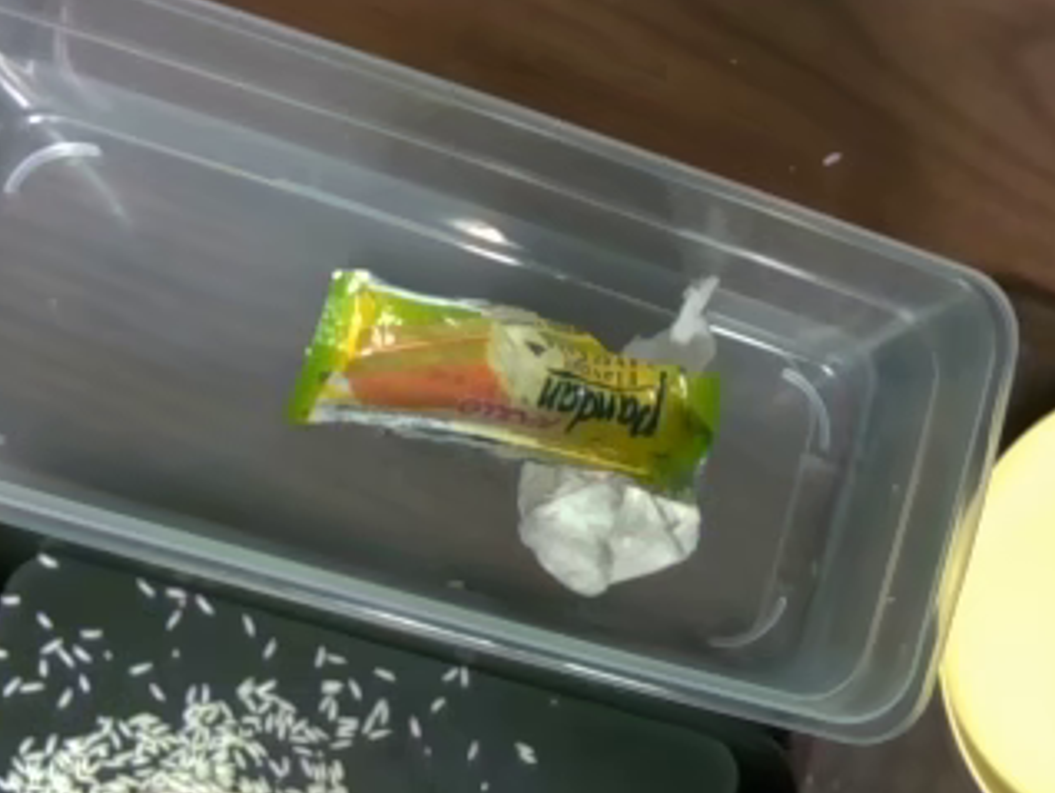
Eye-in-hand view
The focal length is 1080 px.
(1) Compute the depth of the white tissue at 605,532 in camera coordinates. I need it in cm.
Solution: Looks like 34.2 cm.
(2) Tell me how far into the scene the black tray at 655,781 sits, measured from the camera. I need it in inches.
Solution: Somewhere near 14.9 in.
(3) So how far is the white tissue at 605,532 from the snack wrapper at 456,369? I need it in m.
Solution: Around 0.069 m, point to point.
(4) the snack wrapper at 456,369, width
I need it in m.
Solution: Around 0.046 m, I'd say.
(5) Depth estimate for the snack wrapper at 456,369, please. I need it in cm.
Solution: That's 33.9 cm.
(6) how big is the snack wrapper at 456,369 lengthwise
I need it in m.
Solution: Roughly 0.133 m.
